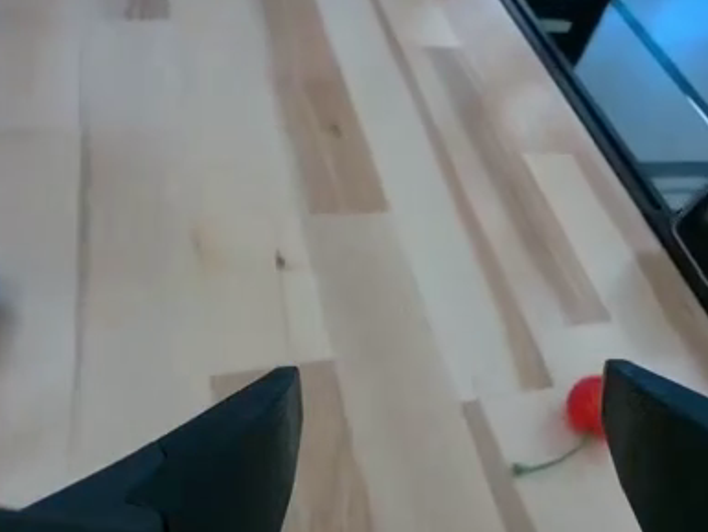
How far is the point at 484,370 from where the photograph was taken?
0.236m

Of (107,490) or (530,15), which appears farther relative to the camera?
(530,15)

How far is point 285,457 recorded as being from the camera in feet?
0.310

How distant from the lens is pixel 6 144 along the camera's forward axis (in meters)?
0.272

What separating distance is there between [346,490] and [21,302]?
136mm

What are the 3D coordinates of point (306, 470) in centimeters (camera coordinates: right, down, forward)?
(-1.6, 6.9, 20.1)

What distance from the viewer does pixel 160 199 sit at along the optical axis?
266mm

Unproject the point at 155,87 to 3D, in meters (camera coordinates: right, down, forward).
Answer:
(-0.100, -0.091, 0.312)

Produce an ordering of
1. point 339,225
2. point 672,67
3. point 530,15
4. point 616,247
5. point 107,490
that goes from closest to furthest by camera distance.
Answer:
point 107,490, point 339,225, point 616,247, point 530,15, point 672,67

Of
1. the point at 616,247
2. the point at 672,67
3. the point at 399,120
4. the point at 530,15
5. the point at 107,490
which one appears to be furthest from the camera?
the point at 672,67

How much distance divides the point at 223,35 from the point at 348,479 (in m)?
0.265

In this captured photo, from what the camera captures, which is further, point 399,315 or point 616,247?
point 616,247

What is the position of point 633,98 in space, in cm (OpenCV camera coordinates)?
(84.4, -50.5, 175.2)

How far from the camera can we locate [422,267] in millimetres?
265

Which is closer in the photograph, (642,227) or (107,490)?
(107,490)

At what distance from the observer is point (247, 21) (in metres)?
0.366

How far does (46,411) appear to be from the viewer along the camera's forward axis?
201mm

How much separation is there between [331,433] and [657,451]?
0.466 feet

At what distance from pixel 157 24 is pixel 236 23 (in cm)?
4.5

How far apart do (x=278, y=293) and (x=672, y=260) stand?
0.201m

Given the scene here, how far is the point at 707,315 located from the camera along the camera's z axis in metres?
0.276

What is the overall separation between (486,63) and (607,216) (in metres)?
0.138

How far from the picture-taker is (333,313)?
0.243m
